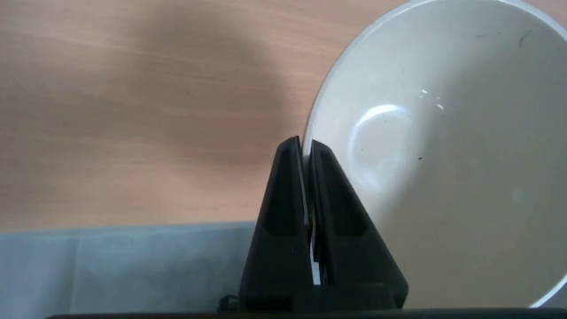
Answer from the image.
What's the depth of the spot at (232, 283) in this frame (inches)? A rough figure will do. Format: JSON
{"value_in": 37}
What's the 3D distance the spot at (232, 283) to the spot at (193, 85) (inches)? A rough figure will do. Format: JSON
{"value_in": 34}
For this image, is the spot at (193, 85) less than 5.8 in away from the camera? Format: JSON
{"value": false}
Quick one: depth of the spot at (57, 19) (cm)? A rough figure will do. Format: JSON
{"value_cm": 20}
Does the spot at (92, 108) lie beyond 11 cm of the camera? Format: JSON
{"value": true}
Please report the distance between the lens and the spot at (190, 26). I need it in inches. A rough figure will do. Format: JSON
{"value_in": 9}
